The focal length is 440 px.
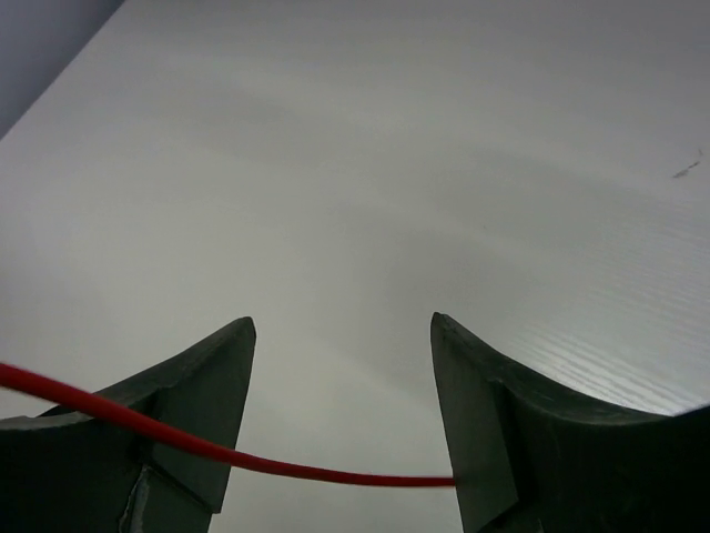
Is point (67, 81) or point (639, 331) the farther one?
point (67, 81)

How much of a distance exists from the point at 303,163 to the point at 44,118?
36.6 cm

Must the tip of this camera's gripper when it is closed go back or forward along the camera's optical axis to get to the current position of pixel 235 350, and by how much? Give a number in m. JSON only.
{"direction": "back", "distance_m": 0.023}

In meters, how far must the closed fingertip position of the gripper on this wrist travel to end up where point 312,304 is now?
0.160

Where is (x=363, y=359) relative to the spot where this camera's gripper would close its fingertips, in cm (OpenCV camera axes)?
(0.9, 3.8, 13.1)

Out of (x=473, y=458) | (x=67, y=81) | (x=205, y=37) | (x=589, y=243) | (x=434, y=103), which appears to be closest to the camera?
(x=473, y=458)

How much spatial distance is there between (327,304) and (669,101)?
0.880 ft

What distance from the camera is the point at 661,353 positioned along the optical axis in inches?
9.19

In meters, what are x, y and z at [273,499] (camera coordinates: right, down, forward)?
(-0.050, 0.137, 0.261)

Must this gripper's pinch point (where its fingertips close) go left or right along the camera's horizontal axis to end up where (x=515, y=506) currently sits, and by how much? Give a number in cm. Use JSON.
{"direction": "right", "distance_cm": 3.2}

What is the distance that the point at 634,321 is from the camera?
0.800ft

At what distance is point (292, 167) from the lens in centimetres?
36.5

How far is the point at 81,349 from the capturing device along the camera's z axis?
351 mm

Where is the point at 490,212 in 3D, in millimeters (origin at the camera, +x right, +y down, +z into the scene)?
(90, -39, 297)

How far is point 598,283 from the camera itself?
25.8cm

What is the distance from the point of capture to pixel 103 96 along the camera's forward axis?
19.41 inches

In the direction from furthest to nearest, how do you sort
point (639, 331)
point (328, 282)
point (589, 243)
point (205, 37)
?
point (205, 37) > point (328, 282) > point (589, 243) > point (639, 331)

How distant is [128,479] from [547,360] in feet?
0.759

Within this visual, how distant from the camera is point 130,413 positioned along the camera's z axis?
7.1 cm

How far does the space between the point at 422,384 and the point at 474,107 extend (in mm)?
214

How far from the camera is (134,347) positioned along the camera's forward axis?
0.336 meters

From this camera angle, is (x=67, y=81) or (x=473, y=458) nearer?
(x=473, y=458)

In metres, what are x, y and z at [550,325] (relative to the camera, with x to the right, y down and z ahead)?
(0.113, 0.033, 0.256)

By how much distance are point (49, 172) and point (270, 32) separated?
0.278m

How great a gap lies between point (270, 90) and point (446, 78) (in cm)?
16.6

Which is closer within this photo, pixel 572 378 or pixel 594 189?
pixel 572 378

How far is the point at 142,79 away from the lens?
0.484 m
